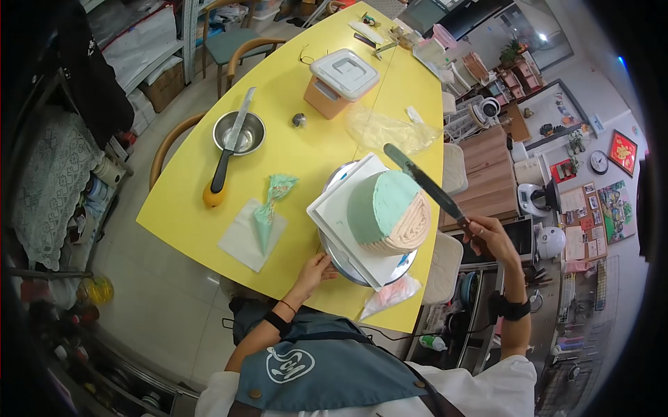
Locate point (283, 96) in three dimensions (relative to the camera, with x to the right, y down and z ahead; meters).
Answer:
(-0.156, -0.384, 0.650)

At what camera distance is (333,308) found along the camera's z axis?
1.881ft

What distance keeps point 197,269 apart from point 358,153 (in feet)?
3.34

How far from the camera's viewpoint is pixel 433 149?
39.19 inches

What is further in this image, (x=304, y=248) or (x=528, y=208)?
(x=528, y=208)

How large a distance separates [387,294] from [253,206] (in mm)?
496

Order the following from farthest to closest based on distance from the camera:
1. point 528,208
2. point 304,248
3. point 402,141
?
1. point 528,208
2. point 402,141
3. point 304,248

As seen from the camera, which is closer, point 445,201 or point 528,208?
point 445,201

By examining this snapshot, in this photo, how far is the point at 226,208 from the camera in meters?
0.50

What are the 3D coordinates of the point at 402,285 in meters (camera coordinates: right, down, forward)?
(0.255, 0.269, 0.679)

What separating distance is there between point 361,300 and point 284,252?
0.28 m

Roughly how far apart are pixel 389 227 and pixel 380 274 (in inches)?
5.93

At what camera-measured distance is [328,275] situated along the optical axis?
486mm

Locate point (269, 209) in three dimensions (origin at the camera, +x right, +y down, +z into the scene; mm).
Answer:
(-154, 3, 537)

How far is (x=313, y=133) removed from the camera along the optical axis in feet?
2.22

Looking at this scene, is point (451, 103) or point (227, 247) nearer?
point (227, 247)

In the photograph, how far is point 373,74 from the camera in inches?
25.75

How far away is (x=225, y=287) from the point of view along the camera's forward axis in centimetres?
106.6

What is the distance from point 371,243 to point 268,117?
0.49 m

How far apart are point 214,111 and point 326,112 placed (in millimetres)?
390

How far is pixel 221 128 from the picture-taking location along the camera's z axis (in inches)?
19.70

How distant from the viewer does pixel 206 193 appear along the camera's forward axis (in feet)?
1.49

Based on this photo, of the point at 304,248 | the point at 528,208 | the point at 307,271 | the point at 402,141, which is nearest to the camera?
the point at 307,271
